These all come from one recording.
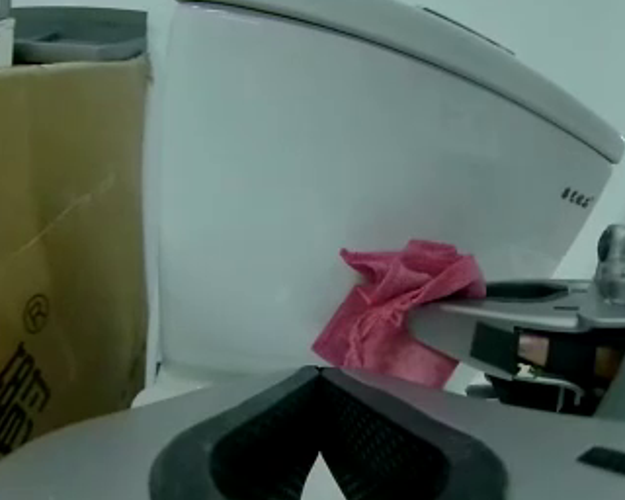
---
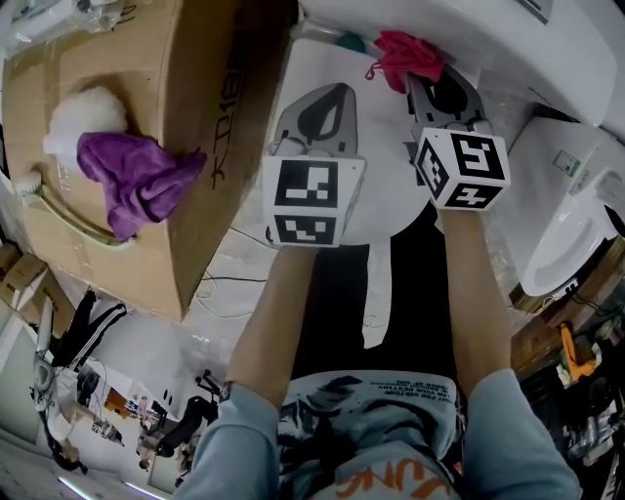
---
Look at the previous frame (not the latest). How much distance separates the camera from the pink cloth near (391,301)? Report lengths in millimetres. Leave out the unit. 161
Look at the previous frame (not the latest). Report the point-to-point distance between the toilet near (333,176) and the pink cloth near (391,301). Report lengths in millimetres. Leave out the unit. 80
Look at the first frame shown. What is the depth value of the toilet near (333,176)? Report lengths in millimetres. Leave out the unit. 171
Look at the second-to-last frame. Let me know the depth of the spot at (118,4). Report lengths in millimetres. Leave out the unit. 248
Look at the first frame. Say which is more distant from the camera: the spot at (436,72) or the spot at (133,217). spot at (133,217)
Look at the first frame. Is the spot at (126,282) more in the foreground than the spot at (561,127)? no
